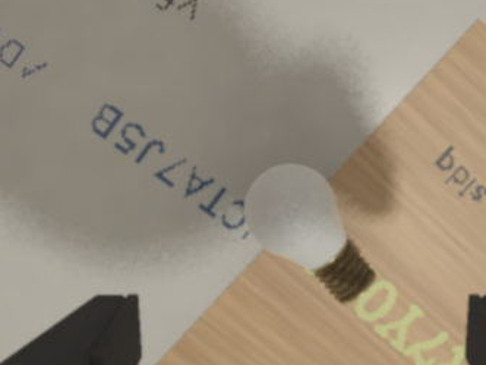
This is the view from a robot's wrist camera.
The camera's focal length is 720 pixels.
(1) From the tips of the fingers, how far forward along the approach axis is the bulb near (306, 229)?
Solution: About 3.4cm.
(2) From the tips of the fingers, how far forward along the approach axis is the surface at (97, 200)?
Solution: About 5.6cm.
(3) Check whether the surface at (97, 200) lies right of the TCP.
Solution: no
